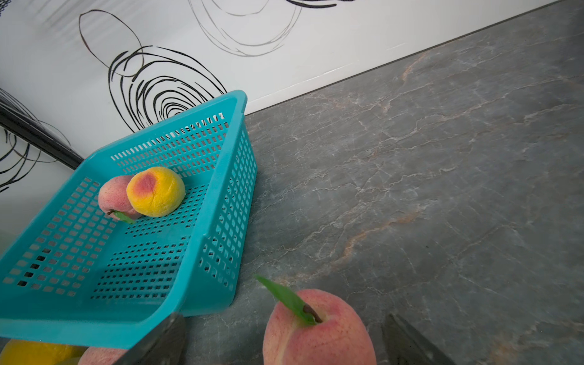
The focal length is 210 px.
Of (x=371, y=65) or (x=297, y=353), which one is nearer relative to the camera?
(x=297, y=353)

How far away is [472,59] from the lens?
296mm

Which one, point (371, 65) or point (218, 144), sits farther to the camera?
point (371, 65)

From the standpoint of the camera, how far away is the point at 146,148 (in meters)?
0.345

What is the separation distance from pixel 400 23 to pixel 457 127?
224 mm

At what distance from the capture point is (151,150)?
0.346 meters

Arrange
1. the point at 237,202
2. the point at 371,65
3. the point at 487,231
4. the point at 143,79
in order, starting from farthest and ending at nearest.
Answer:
the point at 143,79 → the point at 371,65 → the point at 237,202 → the point at 487,231

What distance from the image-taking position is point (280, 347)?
12.8 cm

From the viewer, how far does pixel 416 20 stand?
1.162 ft

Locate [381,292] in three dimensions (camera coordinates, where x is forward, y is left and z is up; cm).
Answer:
(18.1, -7.5, -8.7)

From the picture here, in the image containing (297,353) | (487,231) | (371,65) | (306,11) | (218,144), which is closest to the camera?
(297,353)

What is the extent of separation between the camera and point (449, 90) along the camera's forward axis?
11.00 inches

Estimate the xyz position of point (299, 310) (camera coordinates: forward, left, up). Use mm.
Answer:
(135, -4, -77)

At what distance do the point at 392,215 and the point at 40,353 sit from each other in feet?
1.266

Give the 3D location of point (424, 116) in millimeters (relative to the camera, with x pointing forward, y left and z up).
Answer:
(271, -167, 78)

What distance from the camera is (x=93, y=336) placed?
0.131 metres

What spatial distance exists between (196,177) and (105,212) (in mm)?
161

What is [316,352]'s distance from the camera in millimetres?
117

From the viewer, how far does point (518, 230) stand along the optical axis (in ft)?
0.565

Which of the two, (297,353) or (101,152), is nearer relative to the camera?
(297,353)

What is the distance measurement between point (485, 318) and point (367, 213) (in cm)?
10.9

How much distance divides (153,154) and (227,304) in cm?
27.5

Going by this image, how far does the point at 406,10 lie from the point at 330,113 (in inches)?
7.82
